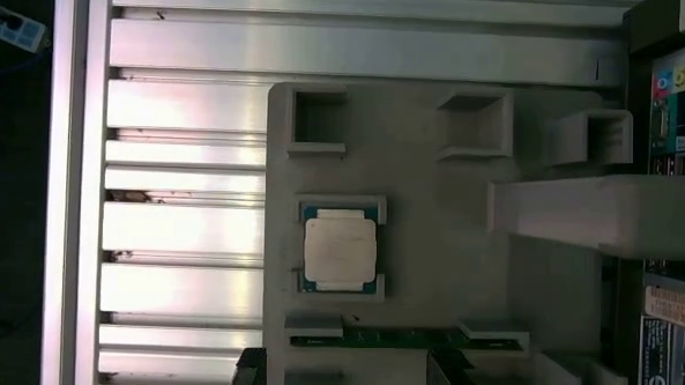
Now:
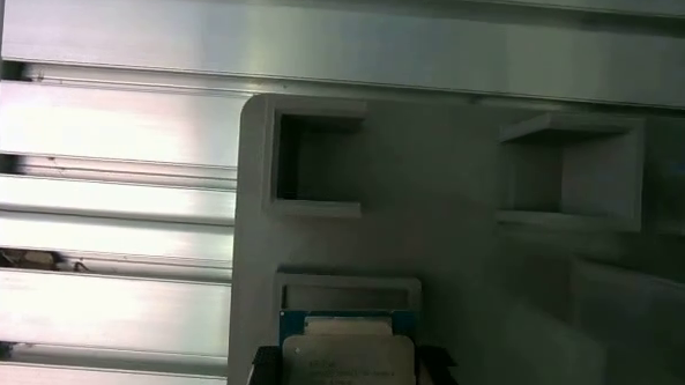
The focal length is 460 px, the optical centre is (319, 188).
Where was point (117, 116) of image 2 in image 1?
[185, 100]
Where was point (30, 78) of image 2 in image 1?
[125, 77]
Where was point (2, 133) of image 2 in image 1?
[110, 114]
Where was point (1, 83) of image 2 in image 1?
[110, 81]
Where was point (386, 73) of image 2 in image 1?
[361, 67]
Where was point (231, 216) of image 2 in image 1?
[262, 163]
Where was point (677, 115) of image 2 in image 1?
[558, 89]
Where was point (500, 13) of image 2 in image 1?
[436, 24]
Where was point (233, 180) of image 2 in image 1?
[263, 140]
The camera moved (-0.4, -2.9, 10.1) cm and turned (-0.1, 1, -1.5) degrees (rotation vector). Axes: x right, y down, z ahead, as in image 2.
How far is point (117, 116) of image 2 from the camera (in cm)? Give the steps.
Same point in image 1: (185, 100)
Lens distortion: small
With the camera's turn undone = (185, 100) rotated by (0.1, -1, 1.5) degrees = (179, 95)
Shift in x = 179 - 117 = 62 px
Pixels from centre = 179 - 319 = -140 px
Depth = (focal length * move right - pixels from centre * move ahead) / shift = (460 * (-0.4) - (-140) * 10.1) / 62 = (-184 - (-1414)) / 62 = 1230 / 62 = 19.8 cm
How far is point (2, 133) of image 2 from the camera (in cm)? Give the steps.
Same point in image 1: (110, 114)
Lens distortion: small
With the camera's turn undone = (110, 114) rotated by (0.1, -1, 1.5) degrees = (102, 107)
Shift in x = 102 - 2 = 100 px
Pixels from centre = 102 - 319 = -217 px
Depth = (focal length * move right - pixels from centre * move ahead) / shift = (460 * (-0.4) - (-217) * 10.1) / 100 = (-184 - (-2191.7)) / 100 = 2007.7 / 100 = 20.1 cm
